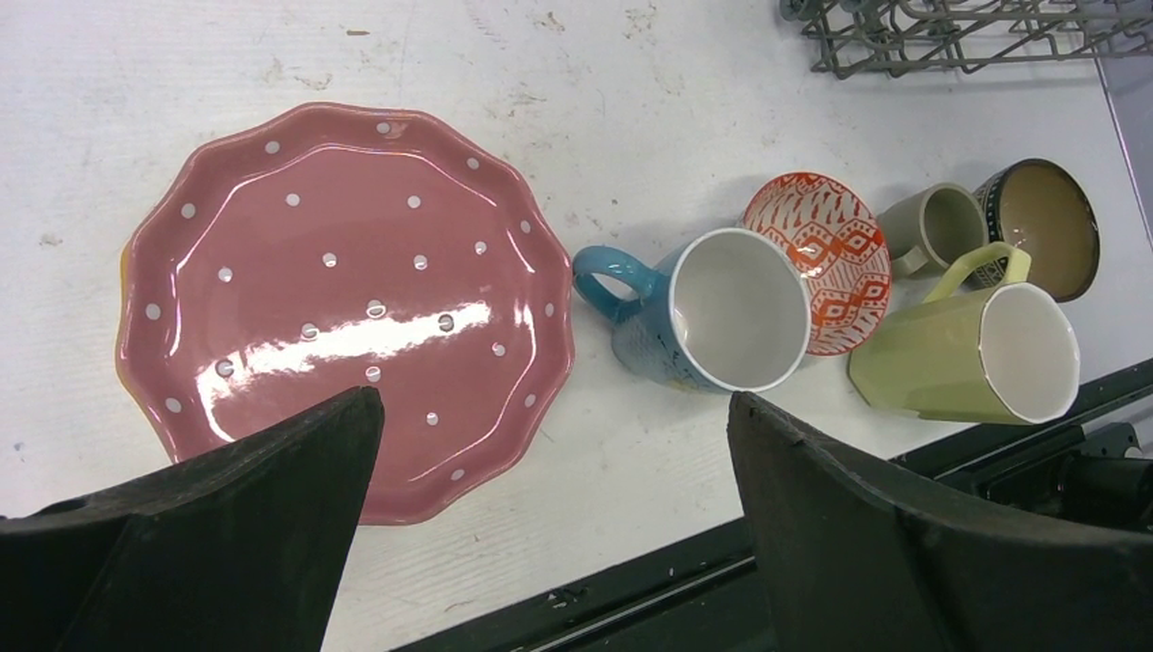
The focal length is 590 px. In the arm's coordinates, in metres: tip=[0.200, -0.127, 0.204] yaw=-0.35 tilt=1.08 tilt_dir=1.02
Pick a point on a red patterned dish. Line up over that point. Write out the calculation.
Red patterned dish: at (806, 211)
Going straight down, the gripper lands at: (459, 410)
Error right in the picture ~ 0.236 m
Error up in the picture ~ 0.139 m
Picture right, in the arm's axes = (cos(yaw), sin(yaw)) = (cos(-0.35), sin(-0.35)) = (0.939, -0.343)
Picture up, in the arm's axes = (-sin(yaw), cos(yaw)) = (0.343, 0.939)
Move = error right * picture right + error up * picture up = 0.236 * (0.939, -0.343) + 0.139 * (0.343, 0.939) = (0.269, 0.050) m
New position = tip + move = (0.200, -0.127) + (0.269, 0.050) = (0.469, -0.077) m
Length of the move = sqrt(0.269**2 + 0.050**2) = 0.274 m
Lined up already (within 0.02 m)? 0.274 >= 0.02, so no
